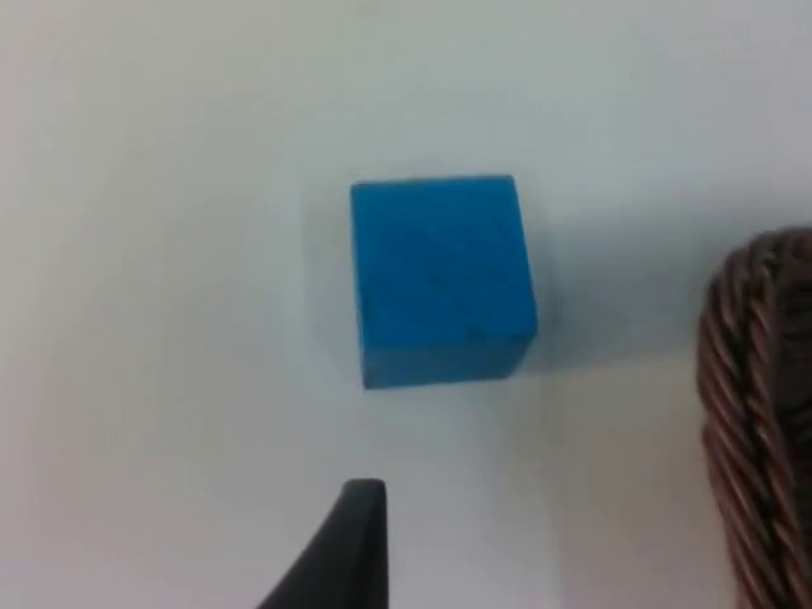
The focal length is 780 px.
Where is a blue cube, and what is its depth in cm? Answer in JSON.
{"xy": [447, 303], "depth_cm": 21.8}
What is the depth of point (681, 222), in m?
0.286
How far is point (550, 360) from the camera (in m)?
0.264
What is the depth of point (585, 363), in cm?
26.4
